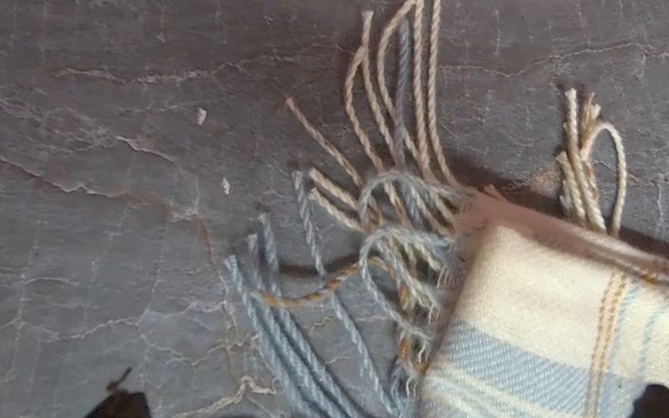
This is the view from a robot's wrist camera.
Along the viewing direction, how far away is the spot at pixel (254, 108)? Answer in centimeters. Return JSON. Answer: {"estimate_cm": 21.8}
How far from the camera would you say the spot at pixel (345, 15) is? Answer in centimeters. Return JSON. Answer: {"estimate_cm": 22.3}
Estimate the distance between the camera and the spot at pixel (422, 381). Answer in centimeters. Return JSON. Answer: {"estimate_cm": 21.1}
